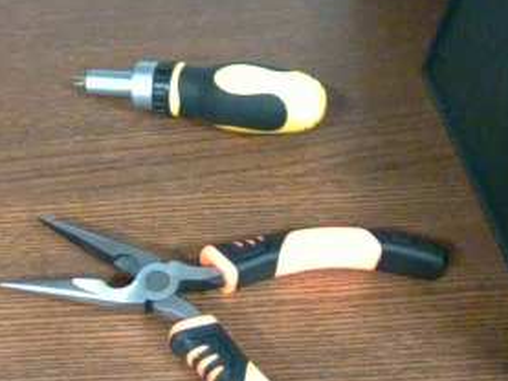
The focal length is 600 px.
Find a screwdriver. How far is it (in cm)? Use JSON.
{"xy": [255, 97], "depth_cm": 25.1}
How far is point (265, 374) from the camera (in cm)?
21.1
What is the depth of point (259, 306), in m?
0.23
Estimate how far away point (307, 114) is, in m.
0.25
